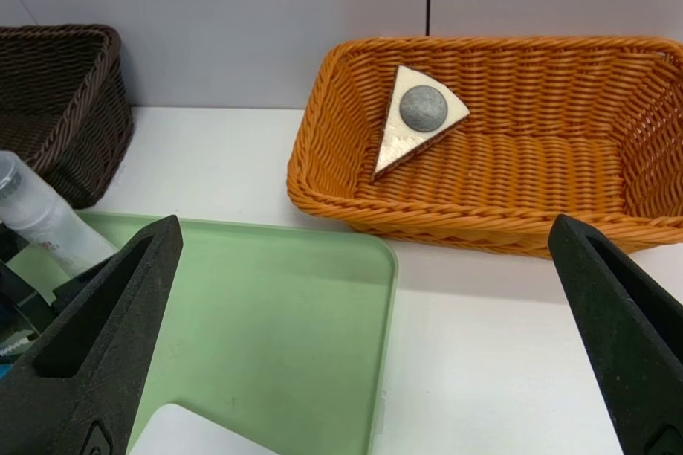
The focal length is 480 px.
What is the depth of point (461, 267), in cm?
40.0
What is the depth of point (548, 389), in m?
0.336
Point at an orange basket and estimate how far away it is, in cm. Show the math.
Location: (590, 139)
Edge pixels: (514, 38), (515, 253)
Size in pixels = √((515 − 514)² + (253 − 38)²) = 215 px
Real size ≈ 18.2 cm
Distance from the camera = focal length × real size / size in pixels = 480 × 18.2 / 215 = 40.6 cm
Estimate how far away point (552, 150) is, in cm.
43.2
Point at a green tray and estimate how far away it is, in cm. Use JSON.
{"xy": [270, 355], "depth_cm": 38.0}
